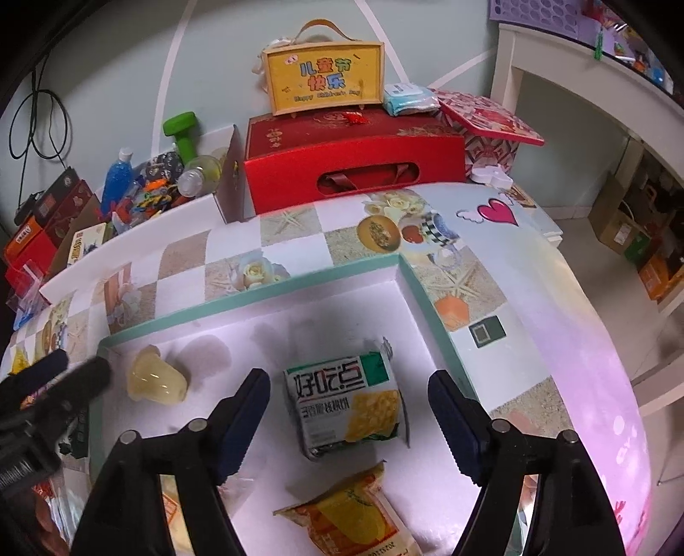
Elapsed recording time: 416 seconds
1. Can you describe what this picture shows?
A black two-fingered gripper reaches over a shallow white tray of packaged food on a patterned table, with boxes and assorted small items along the wall behind it.
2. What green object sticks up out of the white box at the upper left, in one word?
Dumbbell
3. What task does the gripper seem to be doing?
Picking or sorting packaged items
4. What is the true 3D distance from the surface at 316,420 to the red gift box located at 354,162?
318 millimetres
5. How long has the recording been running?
The recording has been running for 416 seconds.
